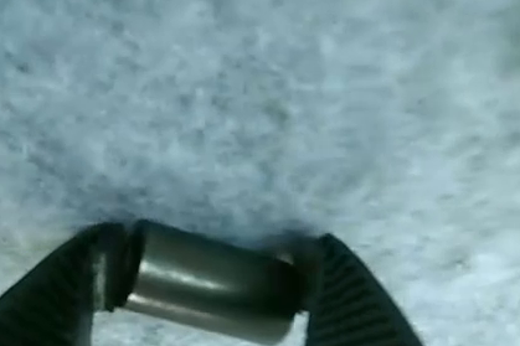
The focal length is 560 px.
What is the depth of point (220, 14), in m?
0.082
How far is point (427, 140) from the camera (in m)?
0.100
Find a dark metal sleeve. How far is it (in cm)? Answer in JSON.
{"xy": [195, 282], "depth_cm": 11.1}
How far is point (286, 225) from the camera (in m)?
0.114
